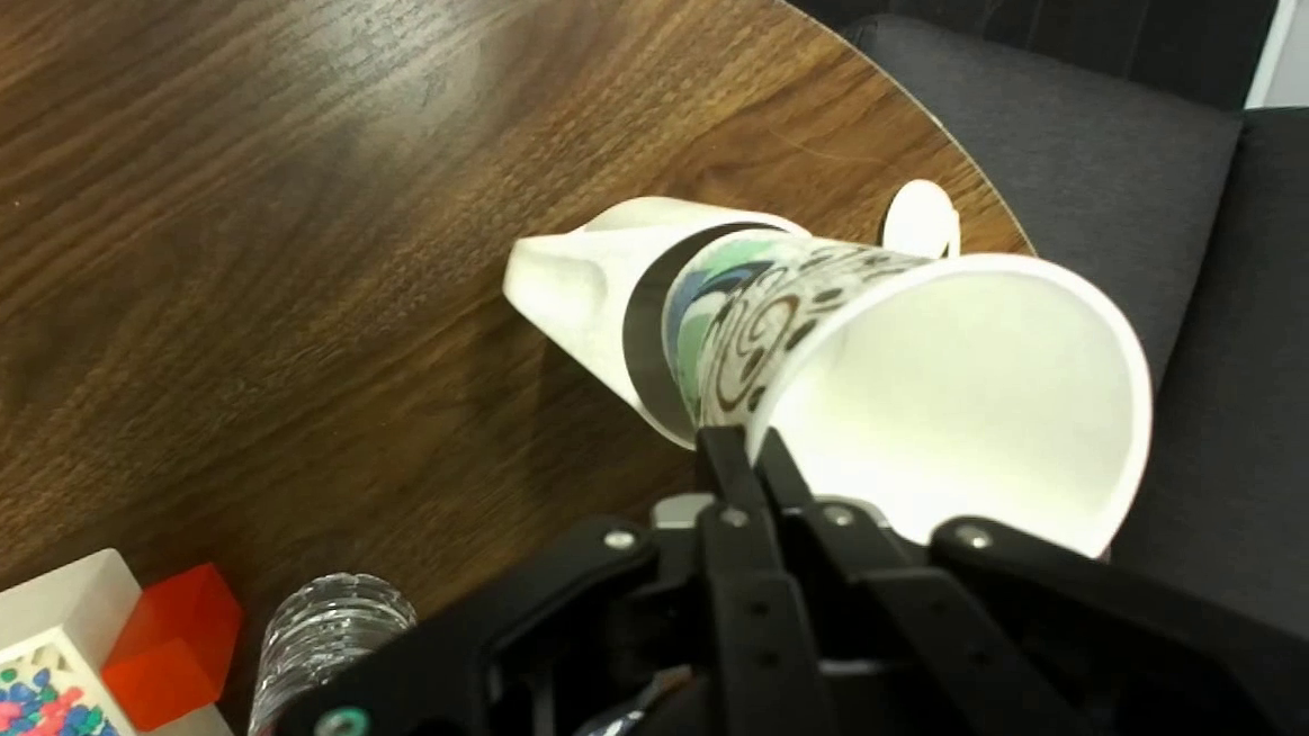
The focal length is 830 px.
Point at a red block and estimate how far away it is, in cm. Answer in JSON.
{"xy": [172, 646], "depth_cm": 29.0}
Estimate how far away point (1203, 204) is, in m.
1.288
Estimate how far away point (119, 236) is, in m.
0.306
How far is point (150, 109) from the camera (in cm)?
29.8
